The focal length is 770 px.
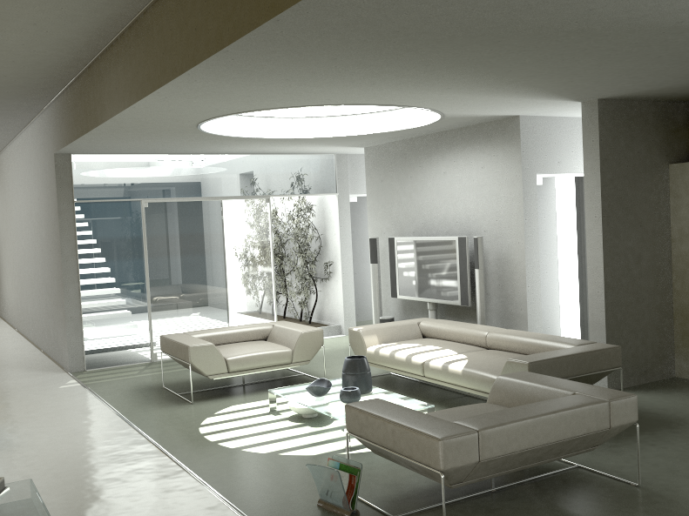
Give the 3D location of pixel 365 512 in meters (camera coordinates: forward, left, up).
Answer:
(4.50, -0.12, -1.49)

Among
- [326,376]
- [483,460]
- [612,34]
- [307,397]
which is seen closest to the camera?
[483,460]

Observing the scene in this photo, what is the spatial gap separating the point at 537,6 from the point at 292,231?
8854mm

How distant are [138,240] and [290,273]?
3.10 metres

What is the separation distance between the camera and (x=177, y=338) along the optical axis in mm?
8055

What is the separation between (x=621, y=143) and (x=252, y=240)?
17.5 feet

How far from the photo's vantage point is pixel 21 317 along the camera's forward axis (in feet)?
44.7

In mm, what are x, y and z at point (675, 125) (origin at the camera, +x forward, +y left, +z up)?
(7506, -3247, 1299)

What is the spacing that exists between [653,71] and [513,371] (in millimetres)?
2484

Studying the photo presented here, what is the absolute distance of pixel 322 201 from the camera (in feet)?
38.8

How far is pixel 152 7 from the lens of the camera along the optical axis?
215 inches

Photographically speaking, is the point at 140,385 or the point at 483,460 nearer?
the point at 483,460

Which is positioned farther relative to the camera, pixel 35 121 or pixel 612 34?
pixel 35 121

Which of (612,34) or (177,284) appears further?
(177,284)

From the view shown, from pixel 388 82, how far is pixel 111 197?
17.5 ft

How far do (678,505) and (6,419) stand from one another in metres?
5.87

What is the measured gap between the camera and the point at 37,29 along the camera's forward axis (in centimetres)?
602

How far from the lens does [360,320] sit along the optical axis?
11.8 meters

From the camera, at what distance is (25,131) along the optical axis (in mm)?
11530

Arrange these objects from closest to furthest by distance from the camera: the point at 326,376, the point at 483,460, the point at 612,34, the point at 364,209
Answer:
1. the point at 483,460
2. the point at 612,34
3. the point at 326,376
4. the point at 364,209

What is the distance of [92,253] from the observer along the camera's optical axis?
9.73 metres

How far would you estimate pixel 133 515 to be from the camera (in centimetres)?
467

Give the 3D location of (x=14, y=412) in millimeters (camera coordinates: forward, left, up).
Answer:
(7595, 3212, -1509)
